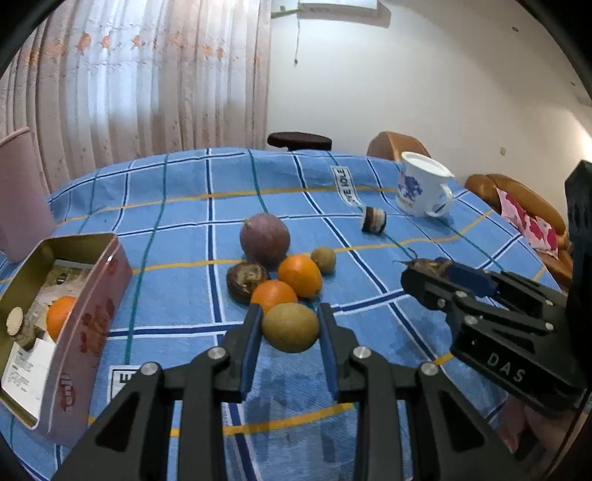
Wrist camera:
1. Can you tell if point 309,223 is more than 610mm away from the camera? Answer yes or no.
no
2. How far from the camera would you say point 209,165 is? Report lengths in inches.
13.6in
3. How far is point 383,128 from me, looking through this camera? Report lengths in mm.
2055mm
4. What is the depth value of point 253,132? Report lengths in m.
2.075m
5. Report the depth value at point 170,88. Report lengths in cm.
93.2cm
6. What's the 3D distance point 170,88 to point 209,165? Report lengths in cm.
116.3cm
